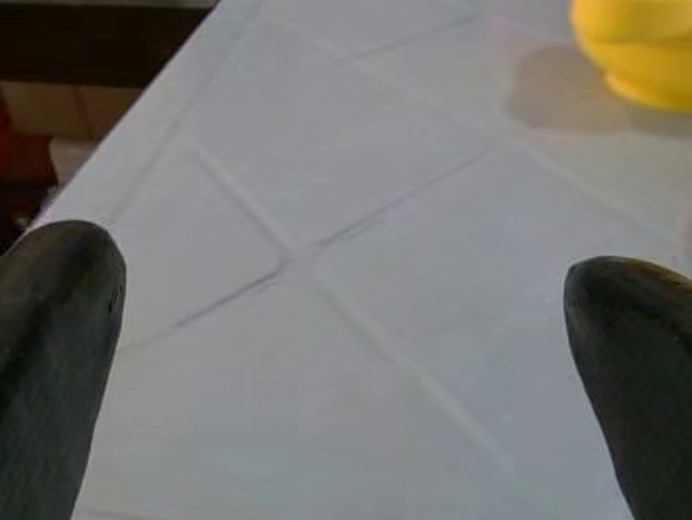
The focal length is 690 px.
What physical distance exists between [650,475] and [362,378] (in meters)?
0.103

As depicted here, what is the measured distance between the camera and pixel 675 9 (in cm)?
26.2

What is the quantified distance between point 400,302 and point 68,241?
0.430 feet

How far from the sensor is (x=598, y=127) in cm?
29.8

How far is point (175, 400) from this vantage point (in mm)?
173

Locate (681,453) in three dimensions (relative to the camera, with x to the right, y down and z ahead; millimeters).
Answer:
(36, 21, 77)

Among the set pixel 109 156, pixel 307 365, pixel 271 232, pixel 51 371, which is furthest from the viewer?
pixel 109 156

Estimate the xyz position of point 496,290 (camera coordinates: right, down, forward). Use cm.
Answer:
(4.5, 0.9, 21.1)

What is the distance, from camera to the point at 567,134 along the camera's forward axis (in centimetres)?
29.3

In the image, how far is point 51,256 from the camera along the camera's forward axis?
0.082m

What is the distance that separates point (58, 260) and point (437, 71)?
0.295 m

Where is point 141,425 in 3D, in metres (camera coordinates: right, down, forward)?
(-0.050, 0.040, 0.166)

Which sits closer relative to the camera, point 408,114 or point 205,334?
point 205,334

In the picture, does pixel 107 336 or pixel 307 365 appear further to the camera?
pixel 307 365

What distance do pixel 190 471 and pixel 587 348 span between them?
97 millimetres

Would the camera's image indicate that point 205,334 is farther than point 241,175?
No

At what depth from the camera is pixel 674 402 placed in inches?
3.06

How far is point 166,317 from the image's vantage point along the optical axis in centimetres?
19.7

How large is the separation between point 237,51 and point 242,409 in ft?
0.832

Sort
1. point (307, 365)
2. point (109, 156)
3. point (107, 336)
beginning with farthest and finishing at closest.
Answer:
point (109, 156) → point (307, 365) → point (107, 336)

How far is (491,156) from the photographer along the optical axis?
0.913 feet

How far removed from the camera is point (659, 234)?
0.235 m
